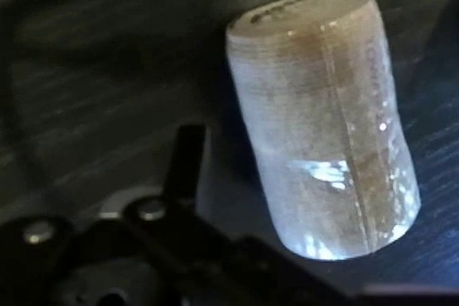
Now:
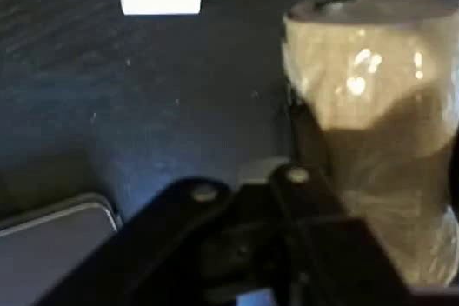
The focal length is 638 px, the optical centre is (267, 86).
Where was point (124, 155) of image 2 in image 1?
out of view
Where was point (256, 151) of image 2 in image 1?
out of view
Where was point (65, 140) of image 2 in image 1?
out of view
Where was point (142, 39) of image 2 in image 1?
out of view
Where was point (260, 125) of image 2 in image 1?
out of view
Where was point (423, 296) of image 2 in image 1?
on the gripper
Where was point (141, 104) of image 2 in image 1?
out of view
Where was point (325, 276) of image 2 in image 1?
on the gripper
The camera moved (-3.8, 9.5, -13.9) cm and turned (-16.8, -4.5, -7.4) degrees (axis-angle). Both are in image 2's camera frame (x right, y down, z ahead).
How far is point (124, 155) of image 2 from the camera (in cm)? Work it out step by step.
Match in image 1: out of view, so can't triangulate
Estimated depth: about 41.8 cm
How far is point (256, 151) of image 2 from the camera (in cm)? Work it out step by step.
Match in image 1: out of view, so can't triangulate
Estimated depth: about 44.6 cm
